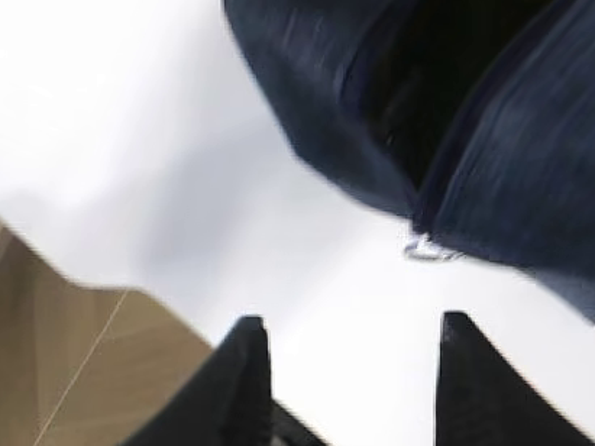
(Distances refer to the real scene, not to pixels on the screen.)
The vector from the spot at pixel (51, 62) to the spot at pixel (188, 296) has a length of 0.210 m.
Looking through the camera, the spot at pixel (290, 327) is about 0.387 m away.
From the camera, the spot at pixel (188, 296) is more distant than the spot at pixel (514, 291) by 0.080 m.
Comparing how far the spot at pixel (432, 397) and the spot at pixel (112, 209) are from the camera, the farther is the spot at pixel (112, 209).
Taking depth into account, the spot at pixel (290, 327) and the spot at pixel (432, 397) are 0.086 m apart.
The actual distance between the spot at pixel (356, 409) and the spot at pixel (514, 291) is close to 0.099 m.
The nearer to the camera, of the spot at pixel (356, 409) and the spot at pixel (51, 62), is the spot at pixel (356, 409).
